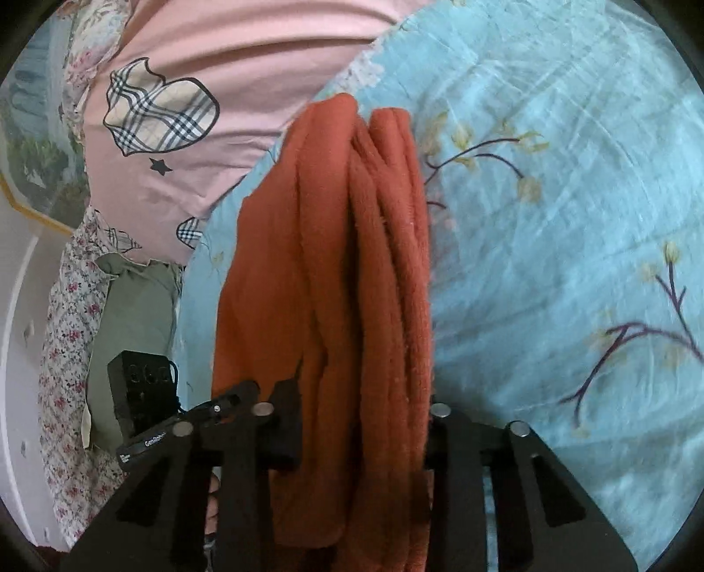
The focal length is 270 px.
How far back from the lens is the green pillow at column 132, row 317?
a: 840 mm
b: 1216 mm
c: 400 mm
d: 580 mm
d: 580 mm
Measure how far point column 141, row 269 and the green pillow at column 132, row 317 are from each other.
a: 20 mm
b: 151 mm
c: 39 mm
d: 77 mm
b: 151 mm
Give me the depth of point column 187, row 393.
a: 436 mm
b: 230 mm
a: 436 mm
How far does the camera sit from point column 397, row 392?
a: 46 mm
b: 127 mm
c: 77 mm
c: 77 mm
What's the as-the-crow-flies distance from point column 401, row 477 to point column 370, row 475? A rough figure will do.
10 mm
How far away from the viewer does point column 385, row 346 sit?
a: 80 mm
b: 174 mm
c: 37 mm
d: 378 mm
a: 80 mm
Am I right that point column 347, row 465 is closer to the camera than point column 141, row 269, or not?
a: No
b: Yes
b: Yes
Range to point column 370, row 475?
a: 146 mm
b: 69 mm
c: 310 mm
b: 69 mm
